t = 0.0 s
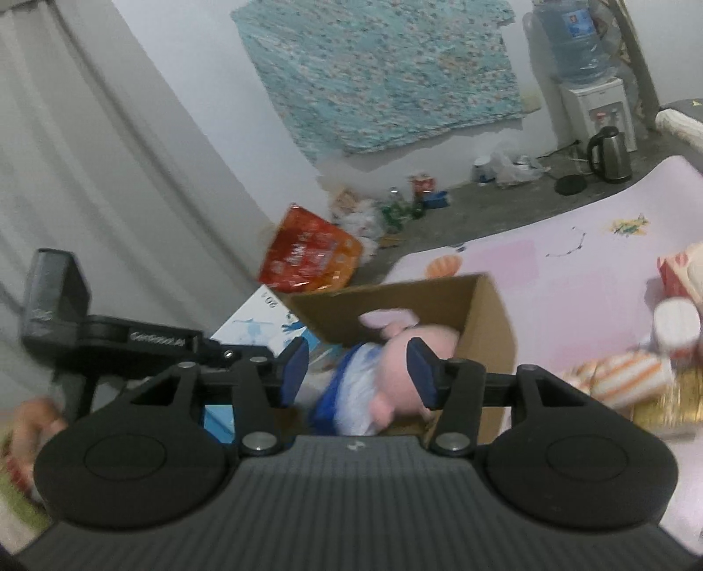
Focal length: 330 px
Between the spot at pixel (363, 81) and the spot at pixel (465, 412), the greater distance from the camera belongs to the spot at pixel (363, 81).
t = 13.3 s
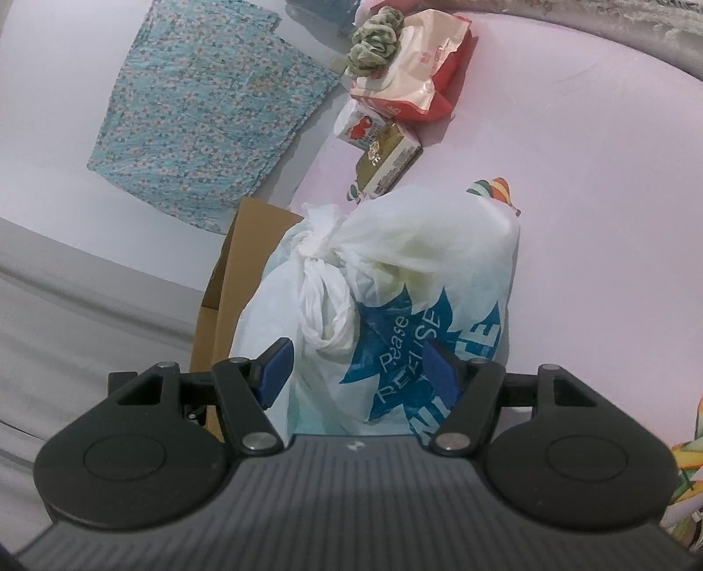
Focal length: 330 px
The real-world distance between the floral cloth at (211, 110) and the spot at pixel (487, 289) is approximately 1.83 meters.
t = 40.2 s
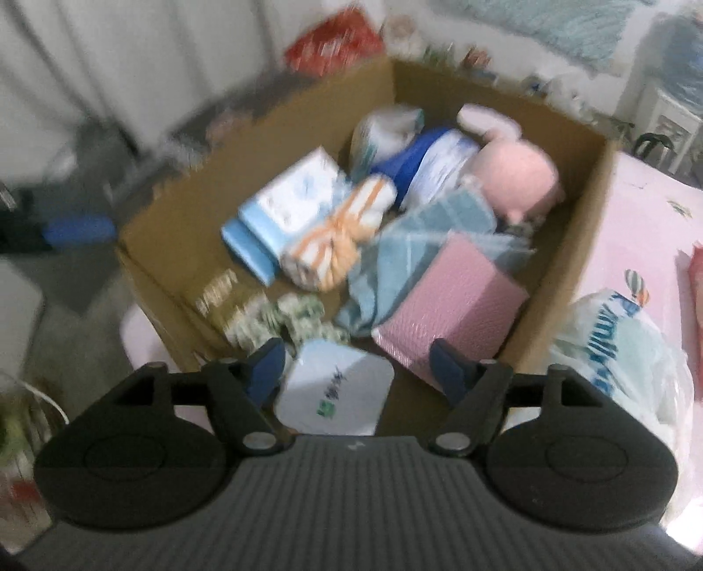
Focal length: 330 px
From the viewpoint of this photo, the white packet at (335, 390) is 0.21 meters away.
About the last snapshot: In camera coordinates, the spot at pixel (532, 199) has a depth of 0.28 meters.
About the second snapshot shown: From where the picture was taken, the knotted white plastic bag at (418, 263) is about 0.16 meters away.
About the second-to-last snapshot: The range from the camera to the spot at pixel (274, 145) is 1.69 meters.
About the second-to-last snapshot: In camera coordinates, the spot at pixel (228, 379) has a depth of 0.08 meters.
